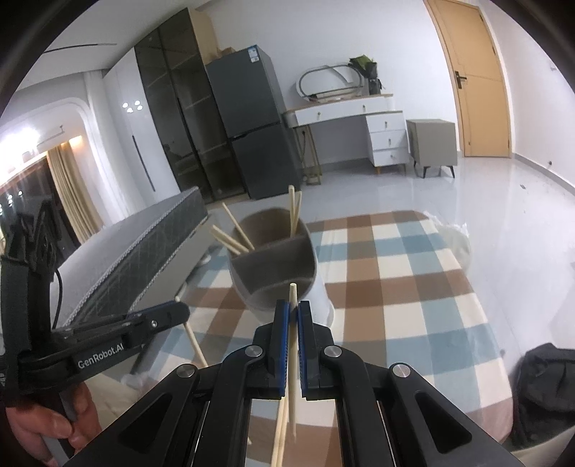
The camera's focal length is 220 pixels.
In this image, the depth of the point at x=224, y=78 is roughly 1.34m.
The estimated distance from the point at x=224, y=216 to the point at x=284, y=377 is 1.91m.
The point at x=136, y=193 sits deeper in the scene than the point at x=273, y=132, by 0.55m.
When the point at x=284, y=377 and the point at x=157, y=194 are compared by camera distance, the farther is the point at x=157, y=194.
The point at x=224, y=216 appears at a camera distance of 1.85m.
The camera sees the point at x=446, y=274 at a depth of 0.32m.
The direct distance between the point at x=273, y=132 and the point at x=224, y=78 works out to 0.65m.
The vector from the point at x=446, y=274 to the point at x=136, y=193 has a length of 2.95m.
